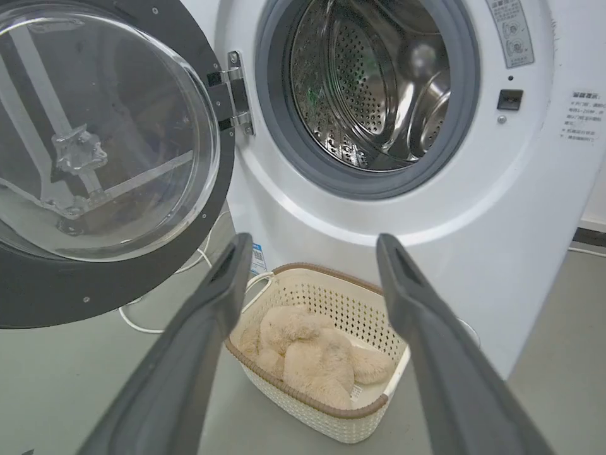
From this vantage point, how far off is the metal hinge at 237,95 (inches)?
21.4 in
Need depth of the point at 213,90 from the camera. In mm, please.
509 mm
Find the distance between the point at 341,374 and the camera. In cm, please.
51.2 cm
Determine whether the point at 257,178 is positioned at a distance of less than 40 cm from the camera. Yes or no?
No
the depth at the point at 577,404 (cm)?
50.6 cm
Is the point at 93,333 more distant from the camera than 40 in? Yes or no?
No
